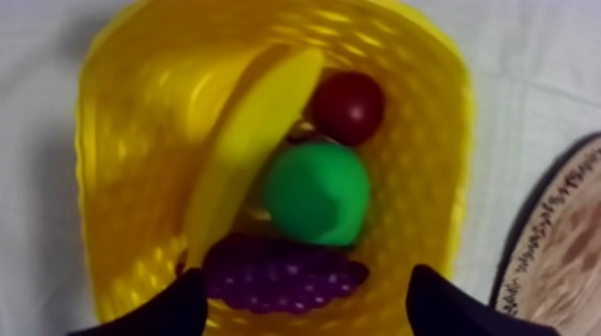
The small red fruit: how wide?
I'd put it at 47 millimetres.
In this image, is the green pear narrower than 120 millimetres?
yep
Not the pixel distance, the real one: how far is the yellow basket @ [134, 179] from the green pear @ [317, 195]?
Straight line: 108 millimetres.
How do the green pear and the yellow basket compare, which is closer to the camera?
Should be the yellow basket.
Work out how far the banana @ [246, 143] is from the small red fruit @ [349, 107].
The distance is about 69 millimetres.
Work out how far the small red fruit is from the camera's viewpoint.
Depth: 214 millimetres.
